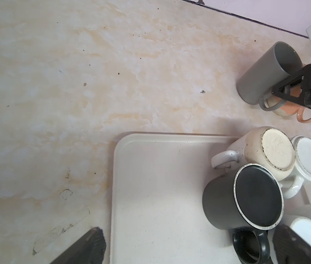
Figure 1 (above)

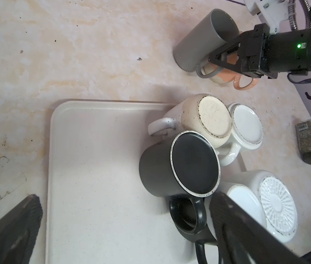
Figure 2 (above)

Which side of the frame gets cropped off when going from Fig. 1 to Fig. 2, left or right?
left

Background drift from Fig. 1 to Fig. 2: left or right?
left

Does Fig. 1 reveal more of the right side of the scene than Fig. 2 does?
no

